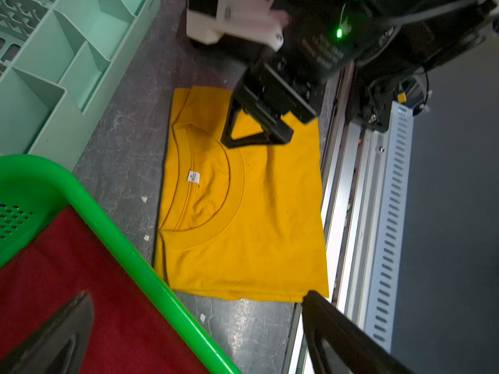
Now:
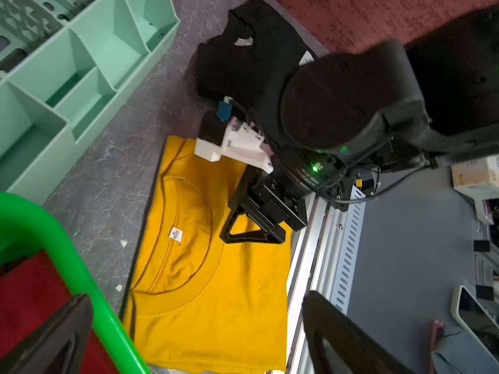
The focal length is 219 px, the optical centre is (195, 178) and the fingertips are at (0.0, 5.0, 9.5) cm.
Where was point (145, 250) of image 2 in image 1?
[167, 195]
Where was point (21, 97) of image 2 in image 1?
[28, 80]
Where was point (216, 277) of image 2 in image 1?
[241, 212]
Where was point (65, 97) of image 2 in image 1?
[65, 73]
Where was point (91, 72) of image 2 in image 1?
[82, 47]
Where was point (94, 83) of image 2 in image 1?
[91, 60]
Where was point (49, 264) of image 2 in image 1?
[76, 216]
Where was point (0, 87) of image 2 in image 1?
[8, 73]
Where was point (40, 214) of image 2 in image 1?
[57, 168]
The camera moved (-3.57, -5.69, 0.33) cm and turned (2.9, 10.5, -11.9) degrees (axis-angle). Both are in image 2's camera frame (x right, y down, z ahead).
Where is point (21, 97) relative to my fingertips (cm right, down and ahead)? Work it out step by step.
Same point in image 1: (28, 80)
Lens distortion: small
Without the rotation = (28, 80) rotated by (-2.9, -10.5, 11.9) degrees = (-12, 37)
Shift in y = 37 - 97 = -60 px
Pixels from centre = 37 - 178 = -141 px
Depth = (focal length · move down - pixels from centre · move ahead) / shift = (219 · (-5.69) - (-141) · 0.33) / (-60) = (-1246.11 - (-46.53)) / (-60) = -1199.58 / (-60) = 20.0 cm
Right of the camera ≈ -15.9 cm
Down from the camera ≈ -7.0 cm
From the fingertips = (right, down, depth) - fingertips = (-15.9, -7.0, 20.0) - (0.0, 5.0, 9.5) = (-15.9, -12.0, 10.5) cm
Between the fingers? no
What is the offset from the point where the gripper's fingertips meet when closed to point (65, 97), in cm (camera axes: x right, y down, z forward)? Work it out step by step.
Same point in image 1: (65, 73)
Lens distortion: small
Without the rotation = (65, 73) rotated by (-2.9, -10.5, 11.9) degrees = (36, 43)
Shift in y = 43 - 97 = -54 px
Pixels from centre = 43 - 178 = -135 px
Depth = (focal length · move down - pixels from centre · move ahead) / shift = (219 · (-5.69) - (-135) · 0.33) / (-54) = (-1246.11 - (-44.55)) / (-54) = -1201.56 / (-54) = 22.3 cm
Right of the camera ≈ -13.2 cm
Down from the camera ≈ -7.8 cm
From the fingertips = (right, down, depth) - fingertips = (-13.2, -7.8, 22.3) - (0.0, 5.0, 9.5) = (-13.2, -12.8, 12.8) cm
Between the fingers? no
